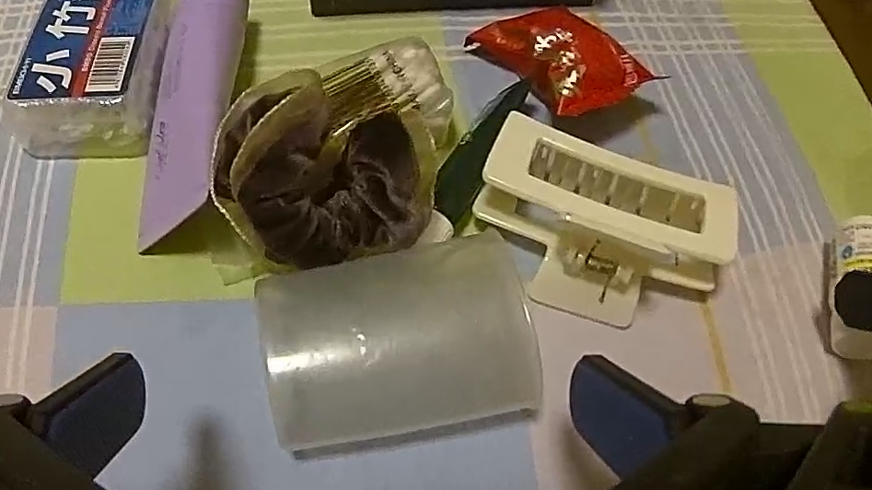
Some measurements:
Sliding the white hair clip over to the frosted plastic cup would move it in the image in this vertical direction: down.
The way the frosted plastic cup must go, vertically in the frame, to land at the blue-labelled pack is up.
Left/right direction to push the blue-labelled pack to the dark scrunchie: right.
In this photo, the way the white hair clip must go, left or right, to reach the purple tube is left.
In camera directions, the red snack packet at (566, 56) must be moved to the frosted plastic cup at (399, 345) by 65 mm to the left, 90 mm down and 58 mm back.
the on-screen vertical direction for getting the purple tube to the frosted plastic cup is down
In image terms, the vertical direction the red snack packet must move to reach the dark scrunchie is down.
